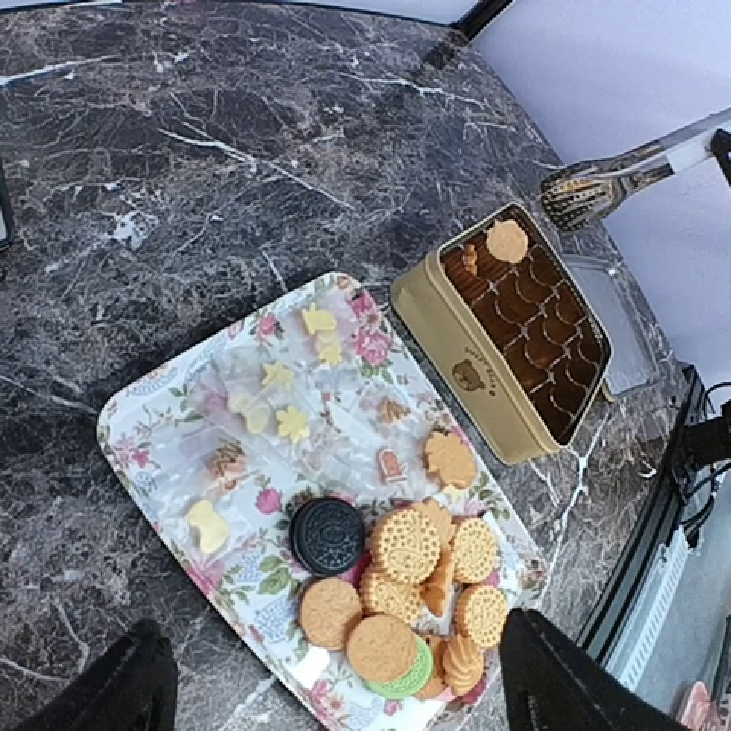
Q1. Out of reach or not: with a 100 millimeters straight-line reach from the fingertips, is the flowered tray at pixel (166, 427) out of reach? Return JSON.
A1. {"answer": true}

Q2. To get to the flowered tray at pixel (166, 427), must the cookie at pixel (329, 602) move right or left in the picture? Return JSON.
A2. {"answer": "left"}

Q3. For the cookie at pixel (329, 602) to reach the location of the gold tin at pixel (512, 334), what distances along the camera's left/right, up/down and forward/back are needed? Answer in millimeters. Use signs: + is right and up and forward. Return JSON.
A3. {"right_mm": 144, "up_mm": 159, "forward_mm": 117}

